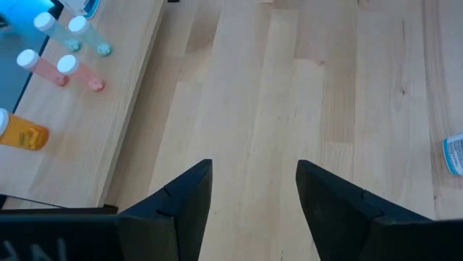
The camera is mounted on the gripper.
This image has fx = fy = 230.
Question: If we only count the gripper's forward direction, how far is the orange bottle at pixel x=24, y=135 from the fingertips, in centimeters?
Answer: Approximately 20.4 centimeters.

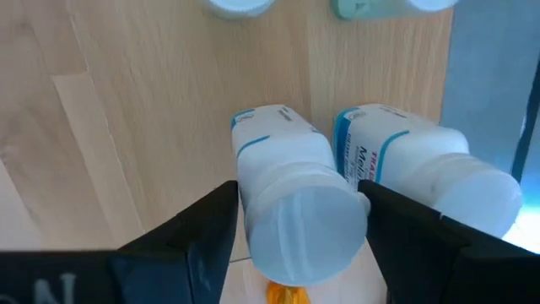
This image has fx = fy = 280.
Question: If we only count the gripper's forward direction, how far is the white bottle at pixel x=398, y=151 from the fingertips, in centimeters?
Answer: Approximately 0.7 centimeters.

